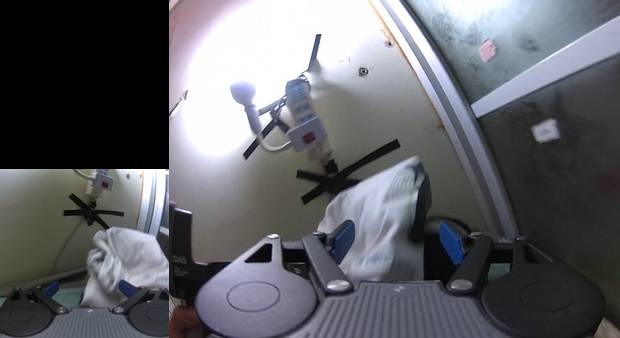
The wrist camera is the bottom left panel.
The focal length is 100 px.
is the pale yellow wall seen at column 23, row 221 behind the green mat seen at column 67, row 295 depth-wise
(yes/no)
No.

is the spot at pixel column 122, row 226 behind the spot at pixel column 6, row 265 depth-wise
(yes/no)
Yes.

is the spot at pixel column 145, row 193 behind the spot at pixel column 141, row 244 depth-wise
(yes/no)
Yes.

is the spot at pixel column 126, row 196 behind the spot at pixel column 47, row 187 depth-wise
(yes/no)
Yes.

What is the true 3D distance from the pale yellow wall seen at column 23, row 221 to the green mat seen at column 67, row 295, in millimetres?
261

